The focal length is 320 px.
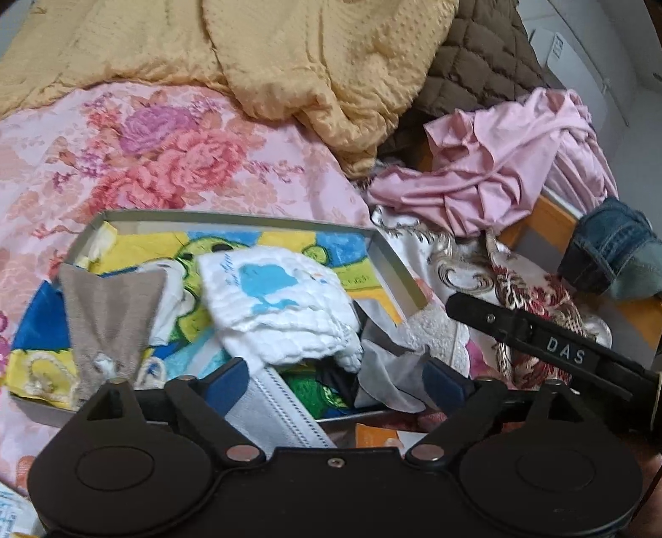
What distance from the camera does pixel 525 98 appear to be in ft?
1.86

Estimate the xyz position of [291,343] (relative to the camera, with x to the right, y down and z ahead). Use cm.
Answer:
(-2.3, 4.3, 18.0)

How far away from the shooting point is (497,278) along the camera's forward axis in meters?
0.34

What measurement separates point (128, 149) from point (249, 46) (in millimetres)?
333

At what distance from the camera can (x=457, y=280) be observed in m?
0.36

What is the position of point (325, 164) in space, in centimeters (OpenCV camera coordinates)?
(-0.9, -17.5, 50.5)

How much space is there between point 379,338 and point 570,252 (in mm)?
286

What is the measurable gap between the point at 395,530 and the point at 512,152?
1.756 ft

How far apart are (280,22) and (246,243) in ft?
2.04

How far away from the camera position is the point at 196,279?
0.960 feet

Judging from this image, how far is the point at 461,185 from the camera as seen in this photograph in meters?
0.45

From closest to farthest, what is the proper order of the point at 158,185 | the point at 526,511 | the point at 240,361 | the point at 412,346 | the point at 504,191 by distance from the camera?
the point at 526,511 → the point at 240,361 → the point at 412,346 → the point at 158,185 → the point at 504,191

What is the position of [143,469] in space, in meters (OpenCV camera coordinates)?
(-0.038, 0.039, 0.045)

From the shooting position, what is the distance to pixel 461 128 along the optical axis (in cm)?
52.0

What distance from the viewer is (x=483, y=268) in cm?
37.5

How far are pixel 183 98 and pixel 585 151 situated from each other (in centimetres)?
77.0

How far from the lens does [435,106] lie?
1.868ft

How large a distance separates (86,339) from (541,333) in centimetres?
27.0

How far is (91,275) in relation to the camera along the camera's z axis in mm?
219

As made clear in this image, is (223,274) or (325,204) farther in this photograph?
(325,204)

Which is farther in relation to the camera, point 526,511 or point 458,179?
point 458,179

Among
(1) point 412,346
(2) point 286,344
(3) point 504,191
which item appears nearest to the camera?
(2) point 286,344

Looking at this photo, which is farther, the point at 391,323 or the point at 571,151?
the point at 571,151
